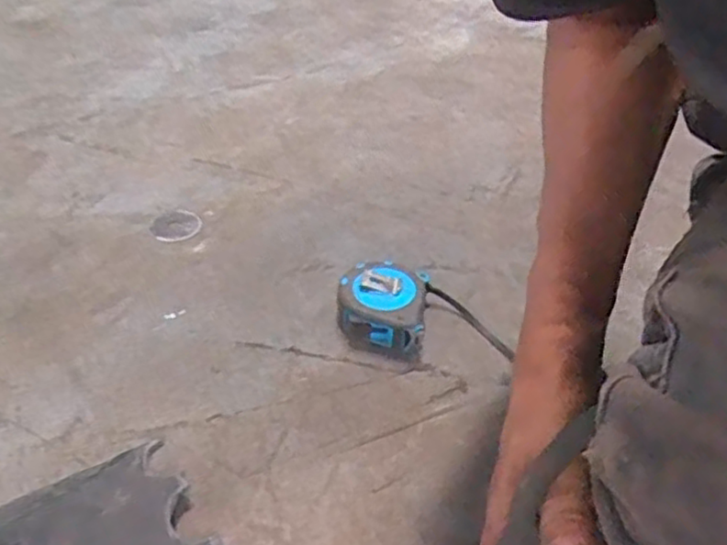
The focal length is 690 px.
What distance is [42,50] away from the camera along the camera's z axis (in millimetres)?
1091

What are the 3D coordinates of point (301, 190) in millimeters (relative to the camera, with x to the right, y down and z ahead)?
(-71, -94, 804)

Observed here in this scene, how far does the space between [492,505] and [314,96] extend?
2.312 feet

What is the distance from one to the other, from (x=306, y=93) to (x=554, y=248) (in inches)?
25.43

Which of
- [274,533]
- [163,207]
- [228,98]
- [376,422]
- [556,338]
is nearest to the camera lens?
[556,338]

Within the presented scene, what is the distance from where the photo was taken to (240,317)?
25.17 inches

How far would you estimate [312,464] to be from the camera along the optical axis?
524mm

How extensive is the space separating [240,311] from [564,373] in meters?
0.354

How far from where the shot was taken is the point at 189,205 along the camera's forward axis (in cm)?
78.1

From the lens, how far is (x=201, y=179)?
823 millimetres

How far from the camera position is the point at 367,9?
119.4 centimetres

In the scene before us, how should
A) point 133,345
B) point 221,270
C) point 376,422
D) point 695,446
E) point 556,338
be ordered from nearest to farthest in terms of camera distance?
point 695,446, point 556,338, point 376,422, point 133,345, point 221,270

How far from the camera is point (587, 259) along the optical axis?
40.3 centimetres

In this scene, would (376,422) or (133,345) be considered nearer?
(376,422)

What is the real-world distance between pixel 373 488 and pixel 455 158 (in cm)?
46.7

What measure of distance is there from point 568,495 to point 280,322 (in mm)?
360

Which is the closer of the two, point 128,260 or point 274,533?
point 274,533

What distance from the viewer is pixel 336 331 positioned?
0.625 metres

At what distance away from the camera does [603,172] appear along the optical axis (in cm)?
40.9

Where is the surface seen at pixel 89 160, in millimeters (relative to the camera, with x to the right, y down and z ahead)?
(-326, -133, 845)

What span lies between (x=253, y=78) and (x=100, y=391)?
577mm

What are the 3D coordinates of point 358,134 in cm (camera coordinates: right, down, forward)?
(-0.6, -17.4, 88.4)

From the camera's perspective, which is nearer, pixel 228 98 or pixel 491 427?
pixel 491 427
